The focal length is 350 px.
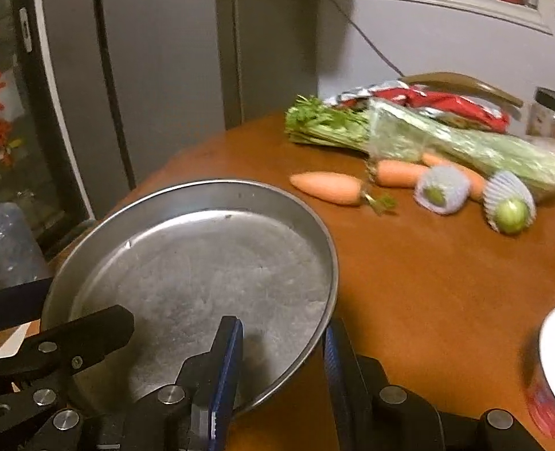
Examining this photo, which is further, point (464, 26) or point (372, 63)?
point (372, 63)

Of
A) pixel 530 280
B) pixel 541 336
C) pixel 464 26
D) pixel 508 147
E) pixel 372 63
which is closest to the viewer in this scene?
pixel 541 336

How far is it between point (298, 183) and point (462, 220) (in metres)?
0.196

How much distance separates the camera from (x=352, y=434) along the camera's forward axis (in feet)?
0.223

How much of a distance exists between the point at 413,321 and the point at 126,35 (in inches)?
42.34

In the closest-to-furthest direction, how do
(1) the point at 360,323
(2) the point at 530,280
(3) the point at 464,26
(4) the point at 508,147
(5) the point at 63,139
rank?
(1) the point at 360,323 → (2) the point at 530,280 → (4) the point at 508,147 → (3) the point at 464,26 → (5) the point at 63,139

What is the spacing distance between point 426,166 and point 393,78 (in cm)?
104.0

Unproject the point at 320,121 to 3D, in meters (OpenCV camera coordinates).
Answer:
(0.057, -0.140, 0.462)

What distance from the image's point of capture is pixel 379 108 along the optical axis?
0.418 m

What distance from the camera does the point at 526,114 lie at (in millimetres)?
1061

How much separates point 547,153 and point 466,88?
3.049 feet

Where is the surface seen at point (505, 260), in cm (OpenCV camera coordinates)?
(23.6, 3.5, 31.0)

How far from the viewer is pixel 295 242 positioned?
168 millimetres

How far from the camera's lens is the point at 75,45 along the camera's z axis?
3.353 ft

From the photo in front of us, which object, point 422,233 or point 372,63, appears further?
point 372,63

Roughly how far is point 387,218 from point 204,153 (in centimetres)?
28.2

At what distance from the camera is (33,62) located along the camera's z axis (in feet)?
3.823

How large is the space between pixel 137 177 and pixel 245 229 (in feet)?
3.942

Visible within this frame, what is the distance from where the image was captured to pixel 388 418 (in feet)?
0.232

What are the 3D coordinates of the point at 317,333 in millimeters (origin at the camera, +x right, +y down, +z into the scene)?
(14, 37, 117)

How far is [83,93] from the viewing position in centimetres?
114.4

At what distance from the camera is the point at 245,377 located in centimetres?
12.6

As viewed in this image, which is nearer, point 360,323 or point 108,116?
point 360,323
